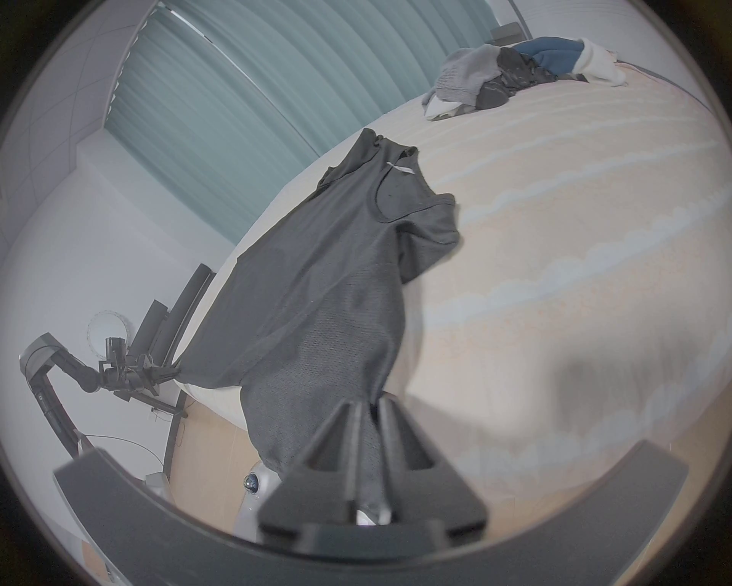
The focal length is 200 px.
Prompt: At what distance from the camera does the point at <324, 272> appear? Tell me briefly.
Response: The camera is separated from the point at <324, 272> by 20.4 centimeters.

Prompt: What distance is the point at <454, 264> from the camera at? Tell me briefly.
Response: Measured from the camera, the point at <454, 264> is 11.9 centimeters away.

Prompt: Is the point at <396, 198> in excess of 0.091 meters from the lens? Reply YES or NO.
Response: YES

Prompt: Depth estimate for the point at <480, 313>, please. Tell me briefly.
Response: The depth of the point at <480, 313> is 9.3 centimeters.

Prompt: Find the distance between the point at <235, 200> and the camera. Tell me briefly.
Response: The point at <235, 200> has a depth from the camera of 177.3 centimeters.

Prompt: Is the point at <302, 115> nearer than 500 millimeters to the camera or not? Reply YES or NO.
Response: NO

